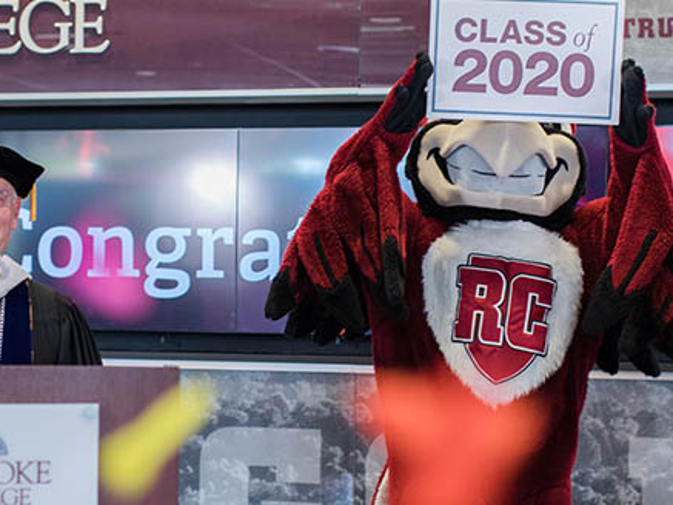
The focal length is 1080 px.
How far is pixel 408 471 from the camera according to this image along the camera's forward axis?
8.05 ft

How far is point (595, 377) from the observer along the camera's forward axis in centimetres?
326

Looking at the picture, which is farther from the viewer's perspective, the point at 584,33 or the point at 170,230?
the point at 170,230

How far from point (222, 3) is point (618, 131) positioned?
1503mm

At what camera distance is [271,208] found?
3379 mm

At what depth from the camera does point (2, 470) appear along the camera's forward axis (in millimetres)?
1269

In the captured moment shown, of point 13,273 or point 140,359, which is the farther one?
point 140,359

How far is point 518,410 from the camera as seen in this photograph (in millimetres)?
2410

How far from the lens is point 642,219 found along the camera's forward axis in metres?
2.32

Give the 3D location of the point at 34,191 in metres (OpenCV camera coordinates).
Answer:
(-0.96, -0.19, 3.37)

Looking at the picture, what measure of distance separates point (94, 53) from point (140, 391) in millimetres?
2291

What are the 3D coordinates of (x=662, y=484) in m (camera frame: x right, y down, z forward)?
(0.95, 0.68, 3.25)

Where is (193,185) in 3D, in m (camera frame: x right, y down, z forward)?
(-0.45, -0.21, 3.39)

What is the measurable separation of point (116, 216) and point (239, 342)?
0.56 meters

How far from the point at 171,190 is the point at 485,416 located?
1.41 metres

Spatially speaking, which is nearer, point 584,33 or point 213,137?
point 584,33

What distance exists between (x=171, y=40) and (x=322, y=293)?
1343mm

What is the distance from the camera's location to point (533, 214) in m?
2.50

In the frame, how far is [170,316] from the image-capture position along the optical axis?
3.39 meters

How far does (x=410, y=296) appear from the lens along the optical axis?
247 centimetres

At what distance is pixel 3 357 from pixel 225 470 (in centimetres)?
106
